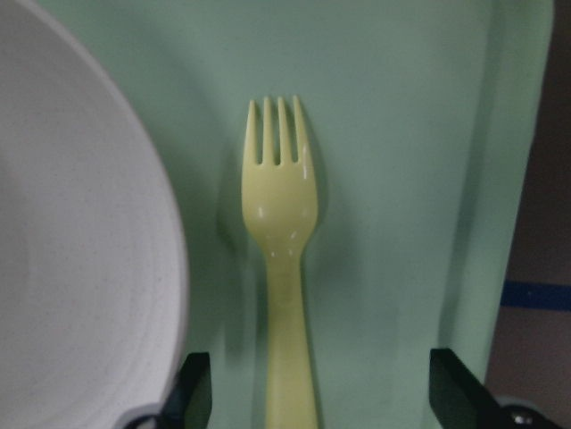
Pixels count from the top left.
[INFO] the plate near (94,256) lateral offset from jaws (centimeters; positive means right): -8.1
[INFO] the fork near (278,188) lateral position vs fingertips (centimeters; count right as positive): -1.5
